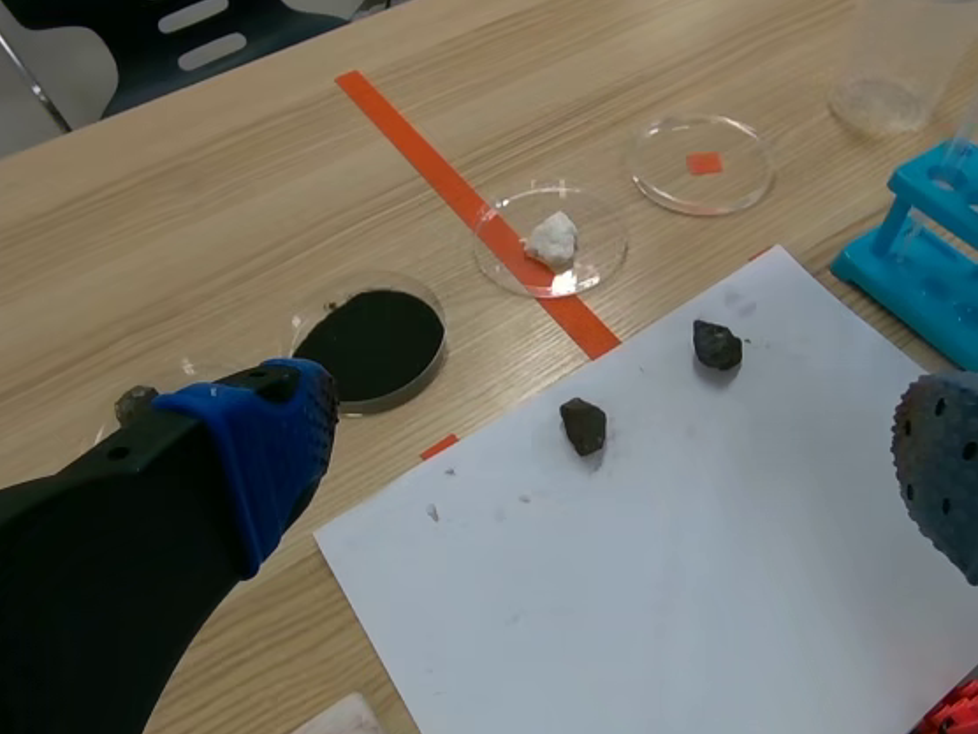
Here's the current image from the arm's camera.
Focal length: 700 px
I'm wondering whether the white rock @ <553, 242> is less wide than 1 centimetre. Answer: No.
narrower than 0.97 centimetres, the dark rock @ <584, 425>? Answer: No.
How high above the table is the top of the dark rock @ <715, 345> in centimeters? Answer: About 1.7 centimetres.
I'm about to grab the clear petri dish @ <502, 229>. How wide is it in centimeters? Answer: About 9.3 centimetres.
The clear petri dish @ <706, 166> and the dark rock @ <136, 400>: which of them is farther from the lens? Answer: The clear petri dish.
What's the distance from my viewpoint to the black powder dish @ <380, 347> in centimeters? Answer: About 36.9 centimetres.
